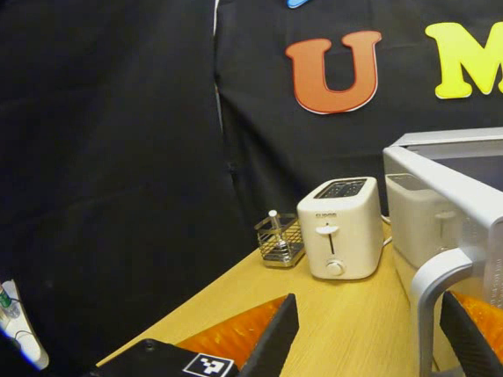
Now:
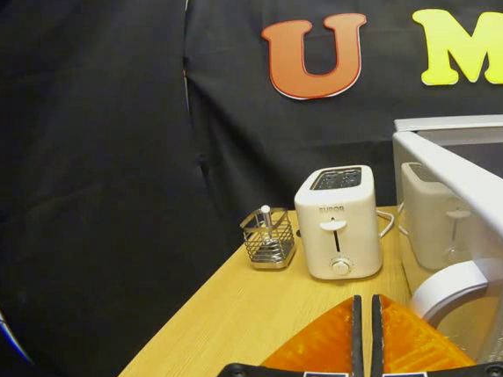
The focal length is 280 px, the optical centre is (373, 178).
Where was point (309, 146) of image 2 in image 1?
[331, 158]
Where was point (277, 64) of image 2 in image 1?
[300, 81]
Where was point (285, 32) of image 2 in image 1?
[306, 51]
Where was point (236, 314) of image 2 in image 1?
[241, 302]
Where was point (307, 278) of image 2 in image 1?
[308, 276]
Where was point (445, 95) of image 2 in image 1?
[459, 108]
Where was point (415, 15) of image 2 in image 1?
[428, 29]
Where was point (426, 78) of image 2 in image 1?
[439, 92]
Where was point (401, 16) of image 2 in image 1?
[414, 31]
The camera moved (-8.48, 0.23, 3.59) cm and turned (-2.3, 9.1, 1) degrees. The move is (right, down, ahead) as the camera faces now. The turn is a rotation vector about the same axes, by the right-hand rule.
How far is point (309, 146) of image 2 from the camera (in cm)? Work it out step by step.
In image 1: (331, 158)
Lens distortion: too large to triangulate
Estimated depth ≈ 79.0 cm
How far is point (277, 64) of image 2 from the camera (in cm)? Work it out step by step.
In image 1: (300, 81)
Lens distortion: too large to triangulate
Estimated depth ≈ 73.0 cm
